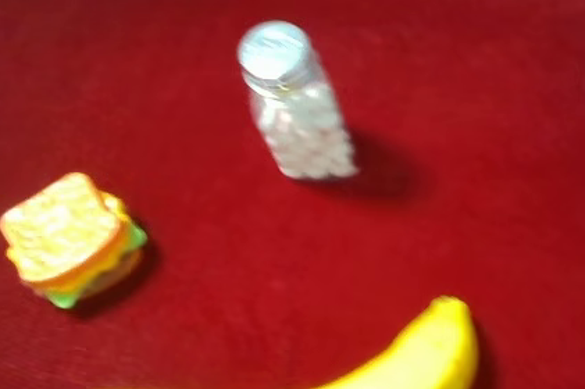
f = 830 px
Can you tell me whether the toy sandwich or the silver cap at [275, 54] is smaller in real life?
the silver cap

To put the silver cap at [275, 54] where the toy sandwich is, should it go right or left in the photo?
left

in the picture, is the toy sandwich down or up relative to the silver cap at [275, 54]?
down

